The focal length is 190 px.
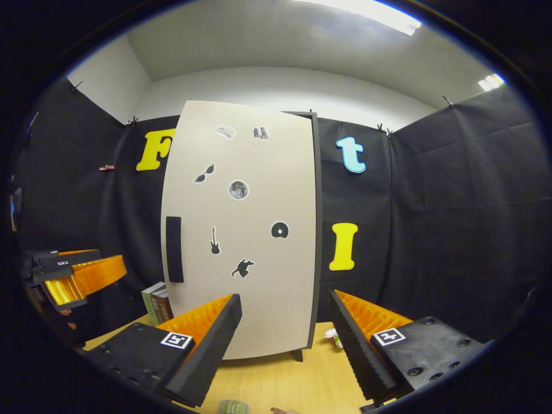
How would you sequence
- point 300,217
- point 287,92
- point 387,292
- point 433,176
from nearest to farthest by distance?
point 300,217 → point 433,176 → point 387,292 → point 287,92

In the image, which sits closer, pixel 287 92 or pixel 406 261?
pixel 406 261

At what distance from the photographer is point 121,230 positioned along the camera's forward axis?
29.32 inches

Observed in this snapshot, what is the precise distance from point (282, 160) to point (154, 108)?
1394mm

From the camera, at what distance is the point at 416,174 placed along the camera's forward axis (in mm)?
814

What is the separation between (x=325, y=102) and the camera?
44.30 inches

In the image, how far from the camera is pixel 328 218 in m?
0.954

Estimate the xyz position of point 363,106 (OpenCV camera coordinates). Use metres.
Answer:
(0.683, -0.905, 1.139)

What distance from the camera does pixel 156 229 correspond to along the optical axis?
77.1 centimetres

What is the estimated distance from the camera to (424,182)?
29.93 inches

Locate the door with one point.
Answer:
[242, 230]

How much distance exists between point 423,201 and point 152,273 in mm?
1499

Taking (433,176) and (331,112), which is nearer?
(433,176)

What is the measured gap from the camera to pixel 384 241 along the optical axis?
37.84 inches

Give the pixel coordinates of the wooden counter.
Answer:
(290,385)

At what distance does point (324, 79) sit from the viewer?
116.9 centimetres

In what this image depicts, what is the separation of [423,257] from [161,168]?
148.2cm

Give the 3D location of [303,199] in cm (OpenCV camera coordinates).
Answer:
(6.6, -2.1, 43.5)

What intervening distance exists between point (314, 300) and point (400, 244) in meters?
0.795
